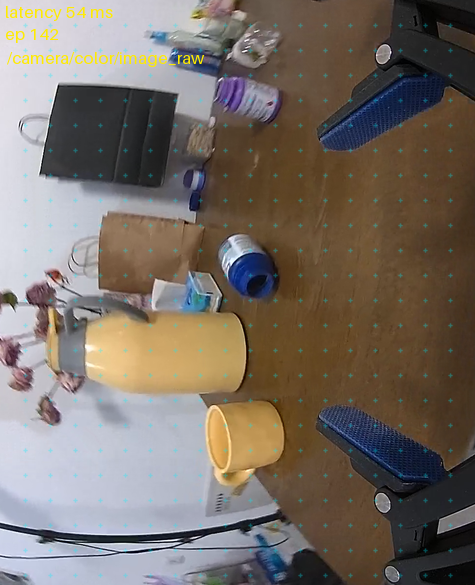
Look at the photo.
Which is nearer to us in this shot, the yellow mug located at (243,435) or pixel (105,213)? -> Should be the yellow mug located at (243,435).
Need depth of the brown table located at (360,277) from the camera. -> Looks like 26.3 cm.
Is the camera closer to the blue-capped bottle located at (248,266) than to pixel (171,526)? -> yep
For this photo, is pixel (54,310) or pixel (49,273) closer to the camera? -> Pixel (54,310) is closest.
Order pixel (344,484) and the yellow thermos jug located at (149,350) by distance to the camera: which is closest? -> I'd say pixel (344,484).
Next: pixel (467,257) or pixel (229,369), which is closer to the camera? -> Pixel (467,257), it seems.
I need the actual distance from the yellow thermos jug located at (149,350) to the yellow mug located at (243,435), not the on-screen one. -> 17.6 cm or so.
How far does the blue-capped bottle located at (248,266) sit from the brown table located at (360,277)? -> About 15.6 cm, straight-line.
